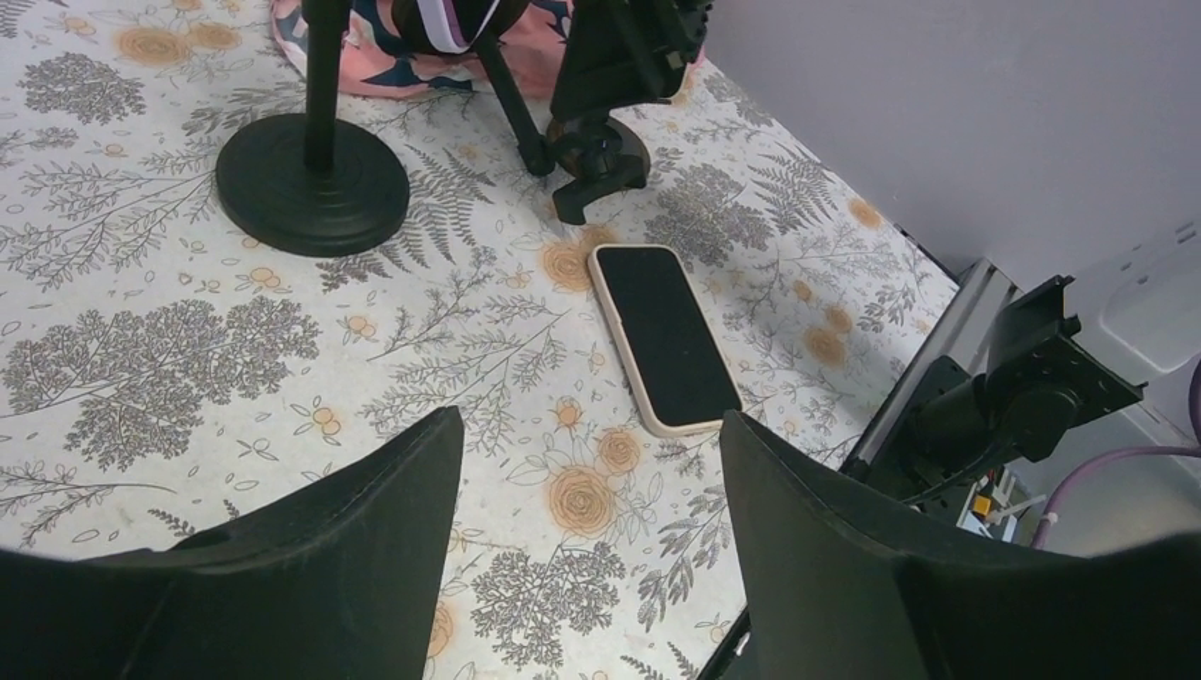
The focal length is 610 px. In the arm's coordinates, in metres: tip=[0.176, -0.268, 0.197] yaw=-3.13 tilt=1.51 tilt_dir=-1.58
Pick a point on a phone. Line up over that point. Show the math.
Phone: at (677, 371)
Going straight down, the gripper lands at: (454, 601)
Error right in the picture ~ 0.123 m
Error up in the picture ~ 0.154 m
Picture right, in the arm's axes = (cos(yaw), sin(yaw)) = (cos(-3.13), sin(-3.13)) = (-1.000, -0.012)
Picture up, in the arm's axes = (-sin(yaw), cos(yaw)) = (0.012, -1.000)
Move = error right * picture right + error up * picture up = 0.123 * (-1.000, -0.012) + 0.154 * (0.012, -1.000) = (-0.121, -0.155) m
New position = tip + move = (0.176, -0.268) + (-0.121, -0.155) = (0.055, -0.423) m
Length of the move = sqrt((-0.121)**2 + (-0.155)**2) = 0.197 m
Lined up already (within 0.02 m)? 0.197 >= 0.02, so no
